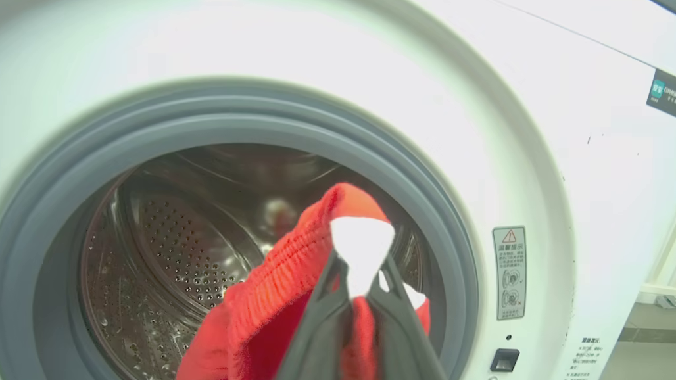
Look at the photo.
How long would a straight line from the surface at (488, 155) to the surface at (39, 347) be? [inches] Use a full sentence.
The distance separating the surface at (488, 155) and the surface at (39, 347) is roughly 12.2 inches.
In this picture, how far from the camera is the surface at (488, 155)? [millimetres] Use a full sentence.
The surface at (488, 155) lies at roughly 199 millimetres from the camera.
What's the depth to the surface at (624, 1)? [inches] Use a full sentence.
The surface at (624, 1) appears at a camera distance of 7.3 inches.
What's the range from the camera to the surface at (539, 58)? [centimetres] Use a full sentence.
Seen from the camera, the surface at (539, 58) lies at a depth of 18.4 centimetres.
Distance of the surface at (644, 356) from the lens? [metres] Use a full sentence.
The surface at (644, 356) has a depth from the camera of 1.123 metres.
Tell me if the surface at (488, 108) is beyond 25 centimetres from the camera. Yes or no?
no
